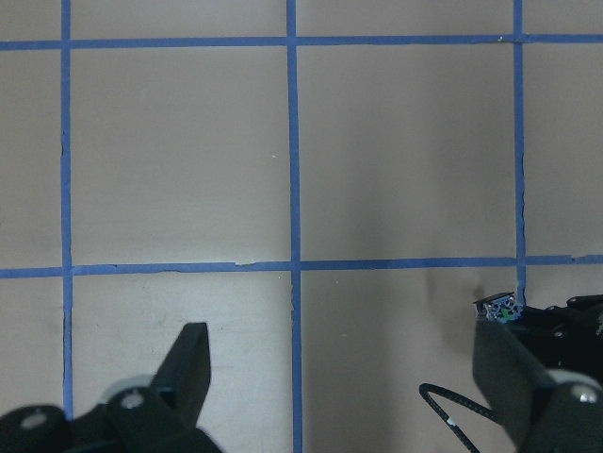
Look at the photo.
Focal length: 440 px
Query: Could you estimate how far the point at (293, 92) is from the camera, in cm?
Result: 46.1 centimeters
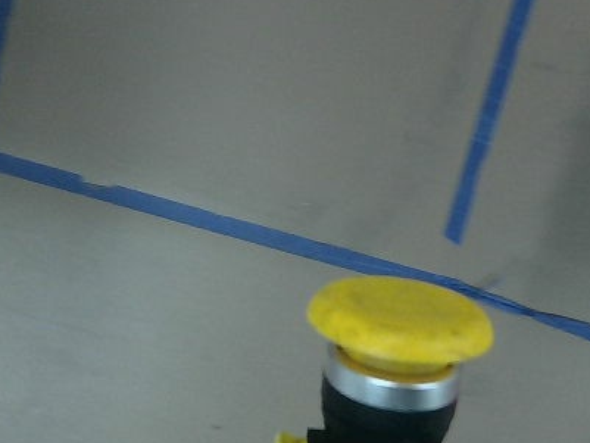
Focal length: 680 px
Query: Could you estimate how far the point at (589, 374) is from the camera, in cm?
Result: 35.5 centimeters
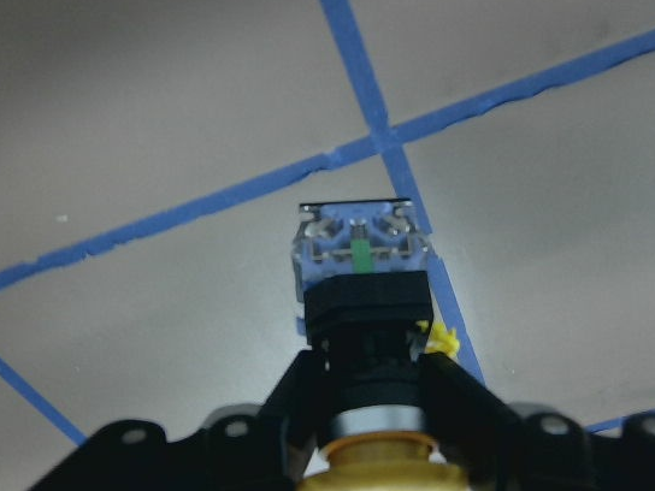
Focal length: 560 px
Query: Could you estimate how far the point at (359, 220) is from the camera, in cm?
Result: 15.8 centimeters
